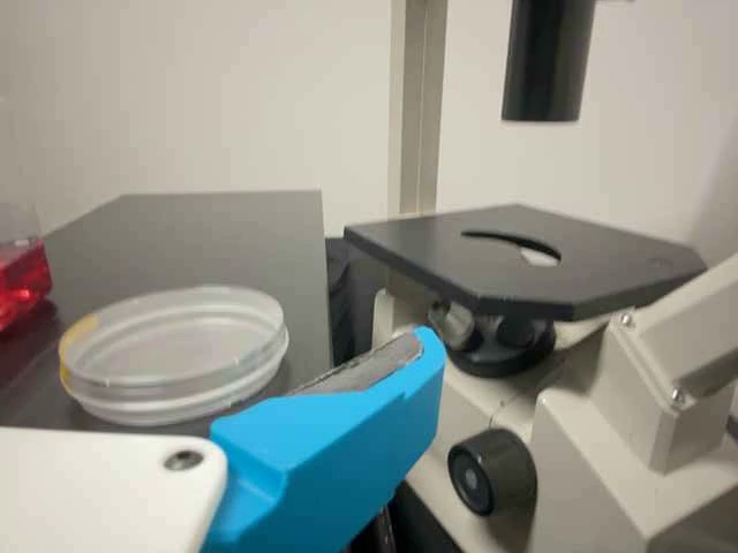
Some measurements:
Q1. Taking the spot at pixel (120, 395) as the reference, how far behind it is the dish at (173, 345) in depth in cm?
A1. 5.8 centimetres

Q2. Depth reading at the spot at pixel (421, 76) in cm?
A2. 40.9 centimetres

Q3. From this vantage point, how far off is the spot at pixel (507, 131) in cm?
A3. 100.1 centimetres

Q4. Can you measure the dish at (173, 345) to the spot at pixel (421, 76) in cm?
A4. 28.9 centimetres

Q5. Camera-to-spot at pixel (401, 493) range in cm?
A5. 35.3 centimetres

